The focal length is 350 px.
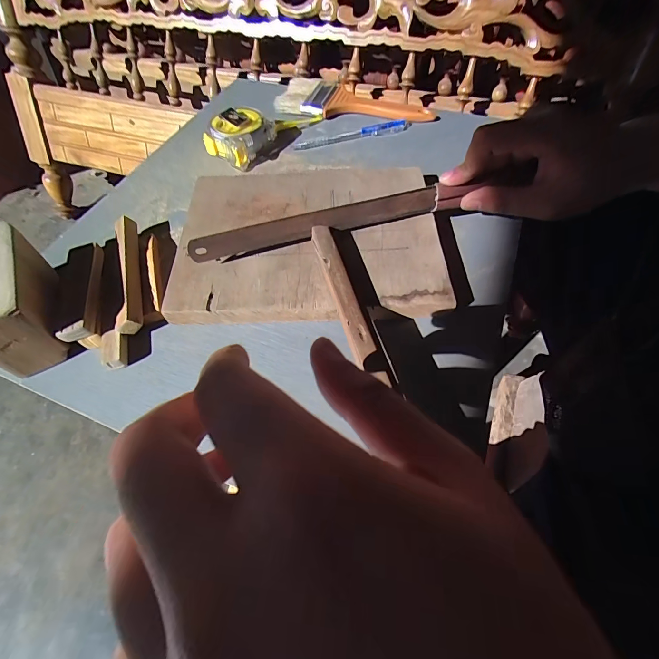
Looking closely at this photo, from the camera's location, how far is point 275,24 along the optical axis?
2.165 ft

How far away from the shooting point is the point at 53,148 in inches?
38.34

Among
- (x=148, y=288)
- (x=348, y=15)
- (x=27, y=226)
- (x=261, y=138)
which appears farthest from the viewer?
(x=27, y=226)

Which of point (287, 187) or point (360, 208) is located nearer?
point (360, 208)

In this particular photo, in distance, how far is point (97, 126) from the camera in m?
0.90

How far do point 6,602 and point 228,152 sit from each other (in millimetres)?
831

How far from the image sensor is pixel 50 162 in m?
1.00

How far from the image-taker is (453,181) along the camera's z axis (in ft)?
0.88

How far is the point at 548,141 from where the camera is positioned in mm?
245

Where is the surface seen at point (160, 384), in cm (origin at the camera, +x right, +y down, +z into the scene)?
(-12.1, 3.9, 24.7)

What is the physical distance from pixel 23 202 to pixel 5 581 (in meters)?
1.11

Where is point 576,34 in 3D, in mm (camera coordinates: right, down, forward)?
(428, -511, 598)

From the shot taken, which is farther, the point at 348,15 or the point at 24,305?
the point at 348,15

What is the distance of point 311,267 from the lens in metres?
0.27

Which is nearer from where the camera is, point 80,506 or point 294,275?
point 294,275

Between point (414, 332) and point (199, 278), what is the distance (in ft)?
0.56

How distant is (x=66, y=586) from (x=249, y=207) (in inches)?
29.12

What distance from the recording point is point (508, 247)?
29.4 centimetres

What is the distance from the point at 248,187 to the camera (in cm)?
32.3

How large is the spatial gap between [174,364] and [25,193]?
1418 millimetres

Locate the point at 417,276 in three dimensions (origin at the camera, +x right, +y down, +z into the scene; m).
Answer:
(0.067, -0.041, 0.263)

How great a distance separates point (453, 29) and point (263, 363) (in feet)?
2.27

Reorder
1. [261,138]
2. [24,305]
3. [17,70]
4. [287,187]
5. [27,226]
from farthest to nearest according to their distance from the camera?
1. [27,226]
2. [17,70]
3. [261,138]
4. [287,187]
5. [24,305]
